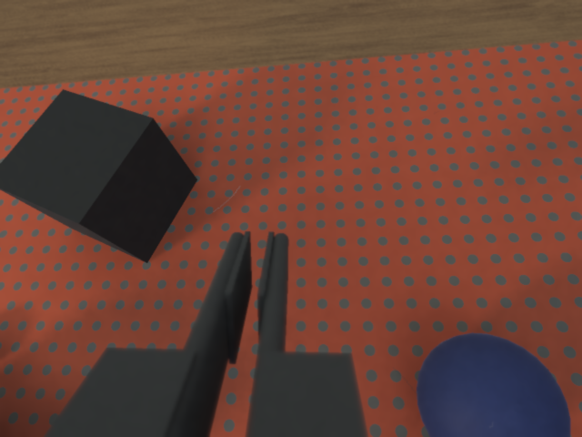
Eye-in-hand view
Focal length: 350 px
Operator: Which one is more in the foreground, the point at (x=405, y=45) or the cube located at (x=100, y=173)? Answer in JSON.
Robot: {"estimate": "cube located at (x=100, y=173)"}
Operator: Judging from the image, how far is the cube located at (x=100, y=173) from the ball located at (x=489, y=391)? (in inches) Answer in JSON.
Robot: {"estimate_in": 6}
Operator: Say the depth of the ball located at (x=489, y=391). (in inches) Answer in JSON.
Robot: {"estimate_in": 4}
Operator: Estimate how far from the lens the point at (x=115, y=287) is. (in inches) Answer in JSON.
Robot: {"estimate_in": 7}
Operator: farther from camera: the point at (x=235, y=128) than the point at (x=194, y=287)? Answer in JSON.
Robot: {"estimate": true}
